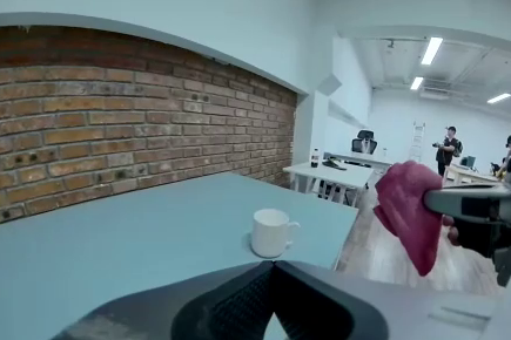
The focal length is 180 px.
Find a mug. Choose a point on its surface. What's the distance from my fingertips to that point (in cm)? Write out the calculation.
Where the fingertips would meet: pixel (277, 253), depth ≈ 11.0 cm
Mug: pixel (270, 232), depth ≈ 36.7 cm
Ahead = object depth - fingertip depth = 36.7 - 11.0 = 25.7 cm
Right of the fingertips ≈ 0.3 cm
Down from the fingertips ≈ 7.5 cm
Distance = √(ahead² + right² + down²) = √(25.7² + 0.3² + 7.5²) = 26.8 cm
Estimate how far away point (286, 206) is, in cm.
67.6
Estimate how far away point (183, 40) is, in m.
0.611
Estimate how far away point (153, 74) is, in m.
0.649
